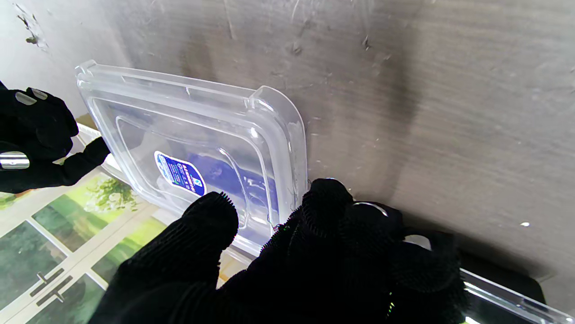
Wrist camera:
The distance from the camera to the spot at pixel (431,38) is 12.2 cm.
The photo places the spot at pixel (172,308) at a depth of 6.6 cm.
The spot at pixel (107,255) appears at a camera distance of 57.2 cm.
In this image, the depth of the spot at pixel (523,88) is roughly 11.7 cm.
